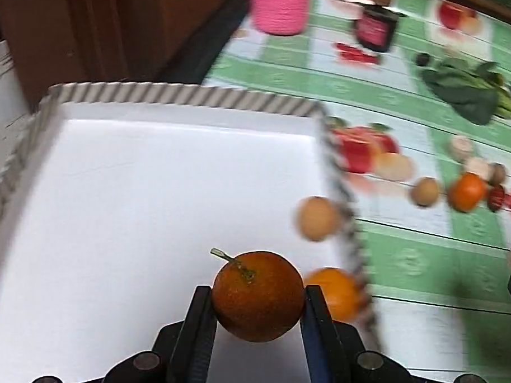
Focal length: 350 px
The brown round fruit at column 318, row 217 is the goal; which way does the dark orange at column 258, row 296 move relative to the camera: farther or closer?
farther
in the image, relative to the white tray at column 139, row 197, is the bright orange at column 336, row 296 left or right?
right
In the wrist camera image, which vertical direction is the white tray at column 139, row 197 from the bright orange at column 336, row 296? Reply with down or up.
up
To get to the brown round fruit at column 318, row 217, must the white tray at column 139, row 197 move right or left in the picture?
right
